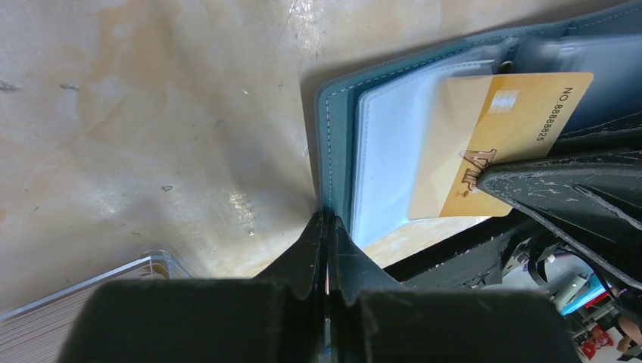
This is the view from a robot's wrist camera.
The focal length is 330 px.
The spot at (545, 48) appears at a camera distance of 0.115 m.
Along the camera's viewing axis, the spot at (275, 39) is 0.087 m out.
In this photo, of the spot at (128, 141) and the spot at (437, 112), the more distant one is the spot at (437, 112).
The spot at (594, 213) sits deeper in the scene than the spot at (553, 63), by 0.020 m.
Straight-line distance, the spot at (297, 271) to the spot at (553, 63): 0.115 m.
